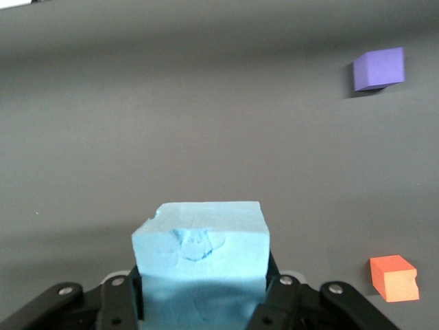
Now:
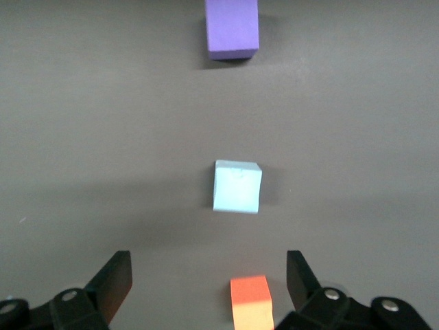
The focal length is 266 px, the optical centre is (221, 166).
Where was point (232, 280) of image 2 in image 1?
[371, 258]
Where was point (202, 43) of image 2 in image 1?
[348, 80]
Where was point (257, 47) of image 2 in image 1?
[402, 81]
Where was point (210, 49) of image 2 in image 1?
[368, 84]
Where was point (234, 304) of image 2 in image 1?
[383, 273]
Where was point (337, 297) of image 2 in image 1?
on the gripper
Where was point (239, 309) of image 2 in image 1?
[388, 276]
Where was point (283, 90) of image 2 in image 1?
[410, 109]
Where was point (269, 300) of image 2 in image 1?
[413, 270]
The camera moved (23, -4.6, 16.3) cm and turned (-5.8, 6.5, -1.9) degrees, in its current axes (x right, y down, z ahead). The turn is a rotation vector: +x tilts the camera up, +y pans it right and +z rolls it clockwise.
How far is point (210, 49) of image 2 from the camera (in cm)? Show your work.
Same point in image 1: (368, 84)
Lens distortion: small
With the camera's turn undone = (368, 84) rotated by (5.8, -6.5, 1.9) degrees = (338, 63)
Disparity in x = 338 - 210 = 128 px
Pixels from centre = 338 - 221 = 117 px
Depth = (focal length * move right - pixels from centre * move ahead) / disparity = (266 * 23 - 117 * 16.3) / 128 = (6118 - 1907.1) / 128 = 4210.9 / 128 = 32.9 cm
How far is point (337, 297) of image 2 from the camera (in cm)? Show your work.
Same point in image 1: it moves with the camera, so can't triangulate
Estimated depth ~ 10.1 cm
